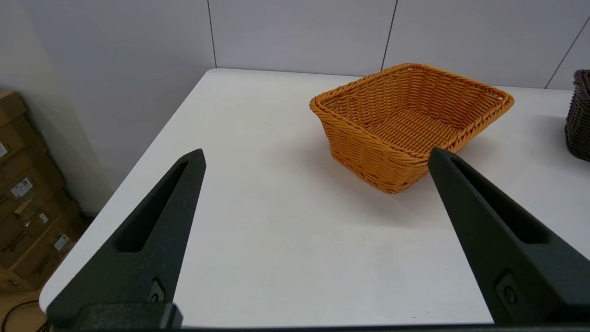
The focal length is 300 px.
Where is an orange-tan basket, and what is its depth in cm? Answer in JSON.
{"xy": [410, 124], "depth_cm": 53.7}
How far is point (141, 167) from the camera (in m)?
0.413
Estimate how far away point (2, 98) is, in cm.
81.3
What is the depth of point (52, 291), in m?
0.267
